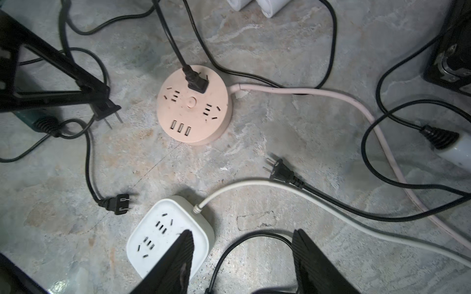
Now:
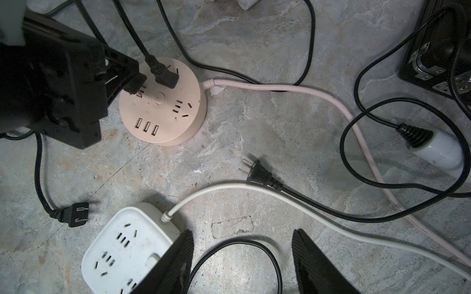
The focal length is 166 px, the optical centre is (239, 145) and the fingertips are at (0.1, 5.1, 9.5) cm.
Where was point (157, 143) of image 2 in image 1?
[188, 143]
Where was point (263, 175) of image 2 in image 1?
[286, 174]
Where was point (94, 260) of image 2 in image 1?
[136, 244]
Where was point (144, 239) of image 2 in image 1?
[179, 228]
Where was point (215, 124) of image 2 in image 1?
[240, 125]
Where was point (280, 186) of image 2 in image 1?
[302, 184]
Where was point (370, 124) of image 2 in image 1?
[392, 126]
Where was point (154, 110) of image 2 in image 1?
[187, 113]
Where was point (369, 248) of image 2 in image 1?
[390, 246]
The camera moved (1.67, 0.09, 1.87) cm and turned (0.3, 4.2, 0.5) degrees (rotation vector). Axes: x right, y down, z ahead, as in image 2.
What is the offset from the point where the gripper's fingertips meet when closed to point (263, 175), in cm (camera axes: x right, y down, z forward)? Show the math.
Same point in image 1: (286, 174)
Lens distortion: small
With the camera's turn undone = (286, 174) rotated by (-0.3, -4.2, -0.5) degrees = (273, 174)
Parallax in x = 273 - 263 = 10 px
Pixels from centre = 273 - 239 = 34 px
Depth = (focal length * move right - pixels from centre * move ahead) / parallax = (166 * 1.67 - 34 * 1.87) / 10 = (277.22 - 63.58) / 10 = 213.64 / 10 = 21.4 cm
Right of the camera ~ 3.1 cm
Down from the camera ~ 3.7 cm
From the fingertips = (right, down, depth) - fingertips = (3.1, 3.7, 21.4) - (0.1, 5.1, 9.5) = (3.0, -1.4, 11.9) cm
Between the fingers? no
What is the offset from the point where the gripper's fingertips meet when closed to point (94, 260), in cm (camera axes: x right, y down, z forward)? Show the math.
Same point in image 1: (136, 244)
Lens distortion: small
With the camera's turn undone = (136, 244) rotated by (-0.3, -4.2, -0.5) degrees = (119, 251)
Parallax in x = 119 - 94 = 25 px
Pixels from centre = 119 - 239 = -120 px
Depth = (focal length * move right - pixels from centre * move ahead) / parallax = (166 * 1.67 - (-120) * 1.87) / 25 = (277.22 - (-224.4)) / 25 = 501.62 / 25 = 20.1 cm
Right of the camera ~ -17.7 cm
Down from the camera ~ 13.1 cm
From the fingertips = (right, down, depth) - fingertips = (-17.7, 13.1, 20.1) - (0.1, 5.1, 9.5) = (-17.8, 8.0, 10.6) cm
Between the fingers? no
